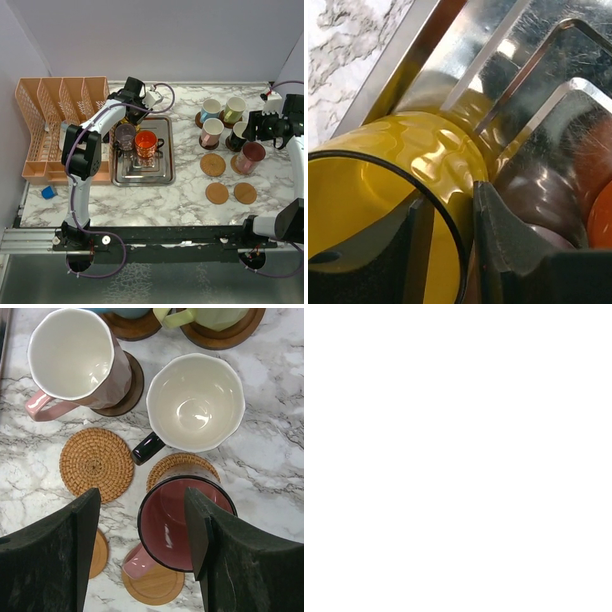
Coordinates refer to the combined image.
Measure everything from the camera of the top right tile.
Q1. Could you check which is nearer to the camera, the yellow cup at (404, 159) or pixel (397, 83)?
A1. yellow cup at (404, 159)

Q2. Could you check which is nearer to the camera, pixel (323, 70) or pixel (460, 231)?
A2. pixel (460, 231)

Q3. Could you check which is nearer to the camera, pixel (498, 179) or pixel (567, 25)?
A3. pixel (567, 25)

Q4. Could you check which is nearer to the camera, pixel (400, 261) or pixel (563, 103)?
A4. pixel (400, 261)

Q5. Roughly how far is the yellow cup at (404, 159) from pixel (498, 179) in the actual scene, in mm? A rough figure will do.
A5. 90

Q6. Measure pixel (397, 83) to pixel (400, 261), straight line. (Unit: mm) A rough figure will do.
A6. 139

